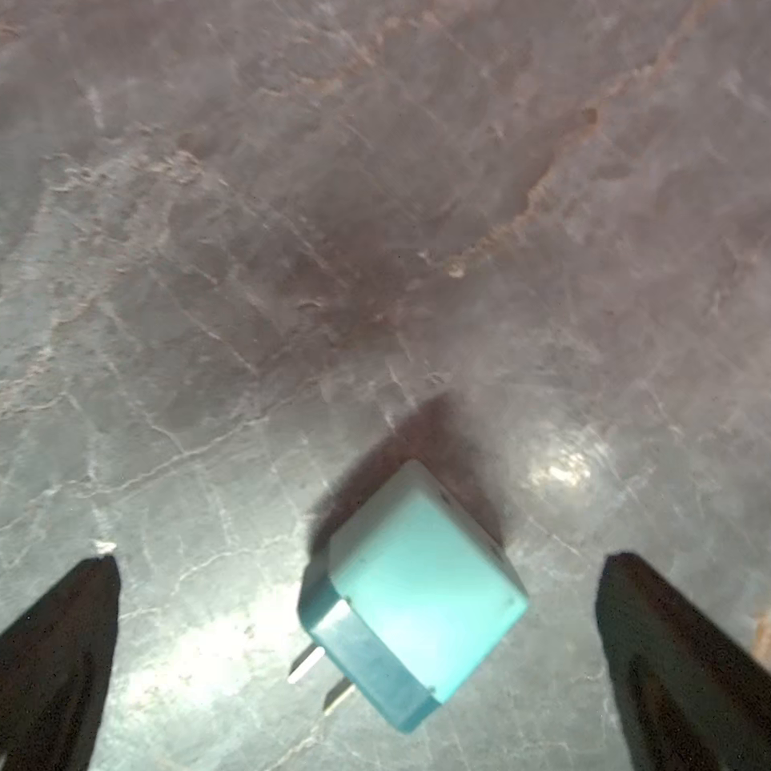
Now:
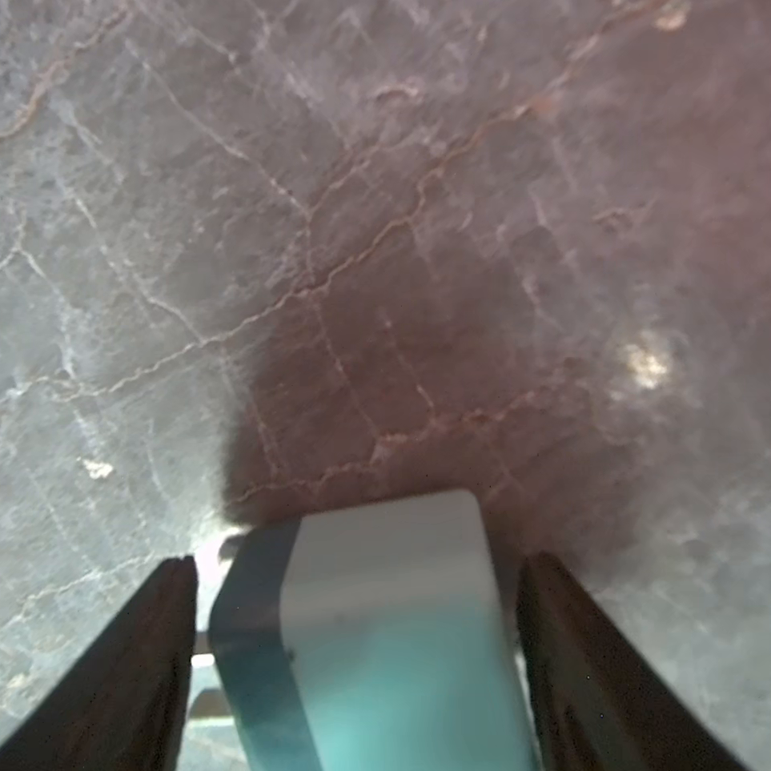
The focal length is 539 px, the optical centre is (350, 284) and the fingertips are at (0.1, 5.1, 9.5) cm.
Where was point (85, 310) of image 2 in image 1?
[107, 434]
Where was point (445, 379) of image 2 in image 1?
[340, 477]
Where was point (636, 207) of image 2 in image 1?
[445, 372]
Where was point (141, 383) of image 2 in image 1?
[141, 483]
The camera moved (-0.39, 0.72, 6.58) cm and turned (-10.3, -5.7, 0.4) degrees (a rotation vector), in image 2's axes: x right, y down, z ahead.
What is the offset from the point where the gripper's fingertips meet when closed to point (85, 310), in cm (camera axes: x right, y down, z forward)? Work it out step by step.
Same point in image 1: (107, 434)
Lens distortion: small
With the camera's turn undone = (107, 434) rotated by (10.3, 5.7, -0.4) degrees = (176, 331)
Shift in x = 176 - 85 = 91 px
Pixels from centre = 176 - 350 = -174 px
Depth = (focal length * move right - pixels from centre * move ahead) / shift = (539 * (-0.39) - (-174) * 6.58) / 91 = (-210.21 - (-1144.92)) / 91 = 934.71 / 91 = 10.3 cm
Right of the camera = (x - centre x) * depth / focal length = (85 - 350) * 10.3 / 539 = -5.1 cm
Down from the camera = (y - centre y) * depth / focal length = (310 - 284) * 10.3 / 539 = 0.5 cm
Offset = (right, down, depth) - fingertips = (-5.1, 0.5, 10.3) - (0.1, 5.1, 9.5) = (-5.2, -4.6, 0.8) cm
Between the fingers? no
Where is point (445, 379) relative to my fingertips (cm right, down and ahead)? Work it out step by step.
Same point in image 1: (340, 477)
Lens distortion: small
With the camera's turn undone = (340, 477) rotated by (10.3, 5.7, -0.4) degrees = (394, 373)
Shift in x = 394 - 445 = -51 px
Pixels from centre = 394 - 350 = 44 px
Depth = (focal length * move right - pixels from centre * move ahead) / shift = (539 * (-0.39) - 44 * 6.58) / (-51) = (-210.21 - 289.52) / (-51) = -499.73 / (-51) = 9.8 cm
Right of the camera = (x - centre x) * depth / focal length = (445 - 350) * 9.8 / 539 = 1.7 cm
Down from the camera = (y - centre y) * depth / focal length = (379 - 284) * 9.8 / 539 = 1.7 cm
Offset = (right, down, depth) - fingertips = (1.7, 1.7, 9.8) - (0.1, 5.1, 9.5) = (1.6, -3.4, 0.3) cm
Between the fingers? no
